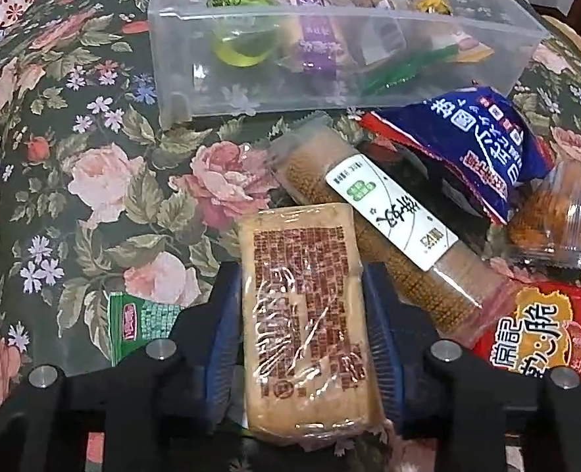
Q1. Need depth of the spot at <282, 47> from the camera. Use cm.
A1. 18.9 cm

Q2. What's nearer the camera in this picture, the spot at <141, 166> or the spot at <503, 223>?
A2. the spot at <503, 223>

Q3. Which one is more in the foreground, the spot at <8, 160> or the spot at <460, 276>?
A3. the spot at <460, 276>

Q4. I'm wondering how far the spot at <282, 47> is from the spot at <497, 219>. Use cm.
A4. 13.4 cm

